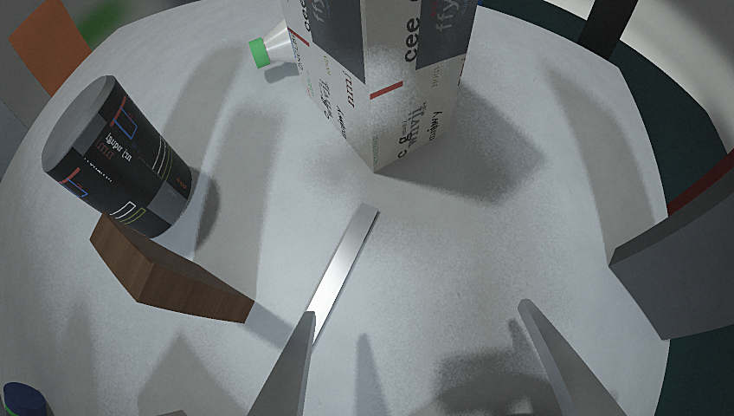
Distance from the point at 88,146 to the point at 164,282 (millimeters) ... 95 millimeters
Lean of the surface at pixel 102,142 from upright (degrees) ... 0 degrees
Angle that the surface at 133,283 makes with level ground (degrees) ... 0 degrees
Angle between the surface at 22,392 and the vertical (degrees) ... 0 degrees
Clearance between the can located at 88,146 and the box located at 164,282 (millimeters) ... 42 millimeters
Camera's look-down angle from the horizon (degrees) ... 64 degrees
